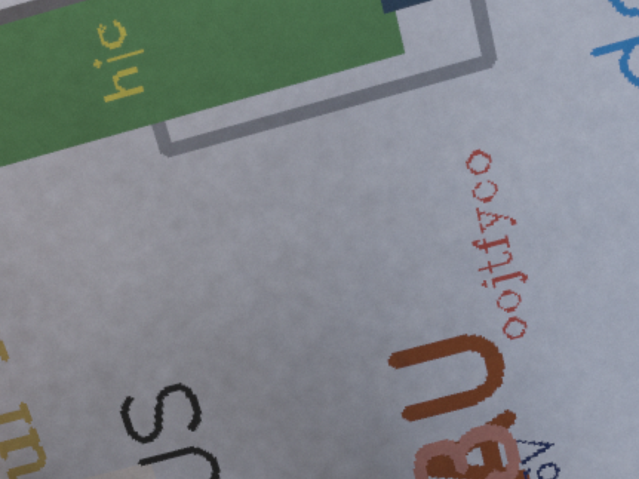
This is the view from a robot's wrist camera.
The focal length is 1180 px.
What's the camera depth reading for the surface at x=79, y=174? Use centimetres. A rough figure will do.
14 cm.
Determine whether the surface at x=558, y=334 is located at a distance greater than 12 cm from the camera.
Yes.
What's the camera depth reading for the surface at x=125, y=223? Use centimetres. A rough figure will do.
15 cm.
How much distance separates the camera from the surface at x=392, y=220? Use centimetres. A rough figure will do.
15 cm.
